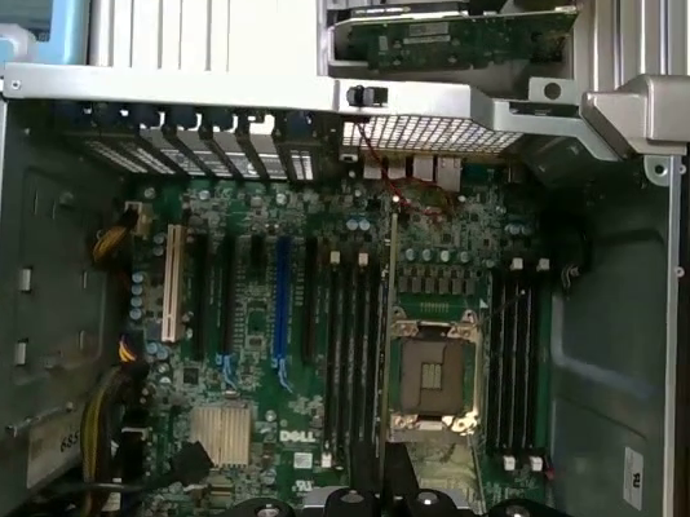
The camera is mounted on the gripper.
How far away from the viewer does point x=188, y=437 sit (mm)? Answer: 379
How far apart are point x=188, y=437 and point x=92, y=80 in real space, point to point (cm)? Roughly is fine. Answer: 26
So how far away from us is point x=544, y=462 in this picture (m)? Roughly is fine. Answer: 0.37
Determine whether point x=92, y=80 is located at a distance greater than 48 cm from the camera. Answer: No
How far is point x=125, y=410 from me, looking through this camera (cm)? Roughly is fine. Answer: 37
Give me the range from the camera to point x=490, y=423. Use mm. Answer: 388
